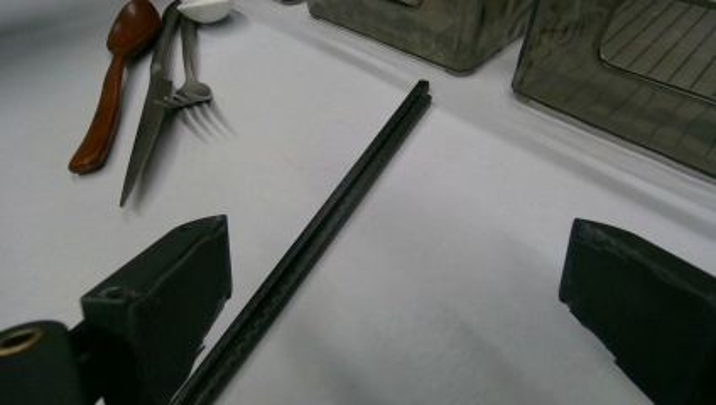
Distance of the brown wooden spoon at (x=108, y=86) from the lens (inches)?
9.0
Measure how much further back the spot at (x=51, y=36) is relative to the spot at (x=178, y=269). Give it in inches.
9.7
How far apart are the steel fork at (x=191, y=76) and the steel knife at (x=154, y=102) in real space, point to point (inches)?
1.4
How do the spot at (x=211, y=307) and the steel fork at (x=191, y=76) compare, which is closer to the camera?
spot at (x=211, y=307)
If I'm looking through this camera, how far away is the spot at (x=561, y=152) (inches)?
6.7
